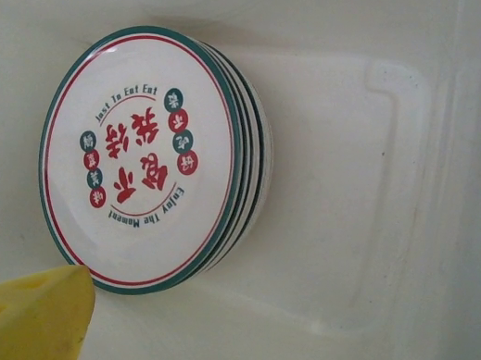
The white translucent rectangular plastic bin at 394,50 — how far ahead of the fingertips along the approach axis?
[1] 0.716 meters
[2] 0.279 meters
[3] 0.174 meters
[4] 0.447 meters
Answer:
[3]
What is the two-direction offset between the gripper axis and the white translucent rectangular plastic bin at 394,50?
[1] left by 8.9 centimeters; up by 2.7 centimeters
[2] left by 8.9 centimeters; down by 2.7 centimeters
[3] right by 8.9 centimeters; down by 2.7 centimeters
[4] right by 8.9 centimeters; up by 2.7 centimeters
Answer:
[4]
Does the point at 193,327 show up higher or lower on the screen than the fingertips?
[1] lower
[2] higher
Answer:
[1]
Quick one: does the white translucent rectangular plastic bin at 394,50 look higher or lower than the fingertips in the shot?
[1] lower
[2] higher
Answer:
[2]
